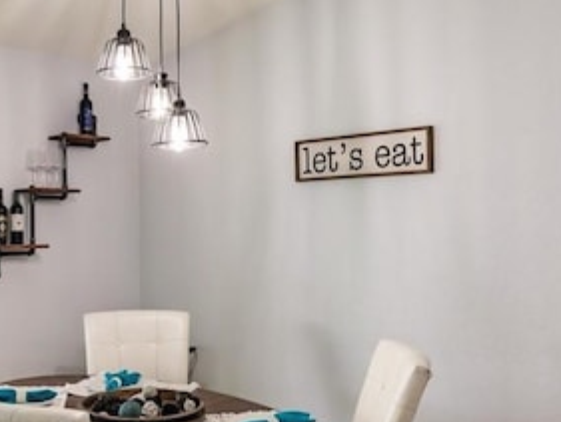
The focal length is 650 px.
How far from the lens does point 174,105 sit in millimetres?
2306

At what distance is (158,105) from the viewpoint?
2323 millimetres

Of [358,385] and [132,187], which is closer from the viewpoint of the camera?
[358,385]

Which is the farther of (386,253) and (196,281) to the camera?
(196,281)

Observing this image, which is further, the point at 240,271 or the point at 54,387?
the point at 240,271

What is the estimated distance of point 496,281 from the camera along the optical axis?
9.58 feet

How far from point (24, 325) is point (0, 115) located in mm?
1183

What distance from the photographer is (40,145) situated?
3.58m

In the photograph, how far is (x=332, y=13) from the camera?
3.39 metres

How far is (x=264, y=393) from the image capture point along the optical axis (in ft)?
11.8

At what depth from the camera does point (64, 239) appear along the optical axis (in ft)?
12.1

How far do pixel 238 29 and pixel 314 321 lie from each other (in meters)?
1.68

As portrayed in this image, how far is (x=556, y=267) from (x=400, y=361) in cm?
93

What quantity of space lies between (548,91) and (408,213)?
735 mm

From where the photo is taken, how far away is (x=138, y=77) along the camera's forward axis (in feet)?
6.90

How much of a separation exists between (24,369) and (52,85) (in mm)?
1654

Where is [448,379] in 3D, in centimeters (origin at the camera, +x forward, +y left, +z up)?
(302, -71, -74)

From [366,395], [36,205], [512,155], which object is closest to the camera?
[366,395]

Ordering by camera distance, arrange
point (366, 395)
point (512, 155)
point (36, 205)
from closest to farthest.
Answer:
point (366, 395)
point (512, 155)
point (36, 205)

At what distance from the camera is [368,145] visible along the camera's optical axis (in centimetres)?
323

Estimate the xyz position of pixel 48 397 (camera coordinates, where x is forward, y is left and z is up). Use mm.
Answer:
(2316, 871, -701)

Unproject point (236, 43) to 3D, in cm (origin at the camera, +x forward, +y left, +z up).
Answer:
(375, 27, 95)

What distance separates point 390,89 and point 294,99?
1.74 ft
